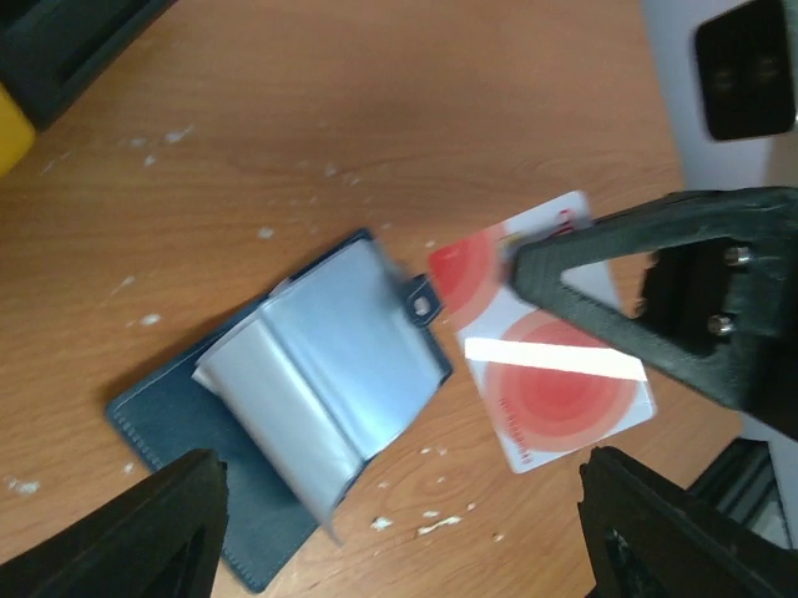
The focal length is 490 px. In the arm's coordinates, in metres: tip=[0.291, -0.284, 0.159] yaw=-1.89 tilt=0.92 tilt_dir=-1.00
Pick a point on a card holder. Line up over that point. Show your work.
Card holder: pixel (319, 373)
Going straight down, the gripper lands at: (183, 446)
Offset right in the image ≈ 0.059 m
Offset up in the image ≈ 0.033 m
Image right, in the arm's axes = (cos(yaw), sin(yaw)) = (cos(-1.89), sin(-1.89)) = (-0.314, -0.949)
Image up, in the arm's axes = (-sin(yaw), cos(yaw)) = (0.949, -0.314)
Move = offset right × image right + offset up × image up = 0.059 × (-0.314, -0.949) + 0.033 × (0.949, -0.314) = (0.013, -0.066) m
Goal = tip + move = (0.291, -0.284) + (0.013, -0.066) = (0.304, -0.350) m
Distance to move = √(0.013² + (-0.066)²) = 0.067 m
Lined up before the move (within 0.02 m)? 0.067 ≥ 0.02, so no
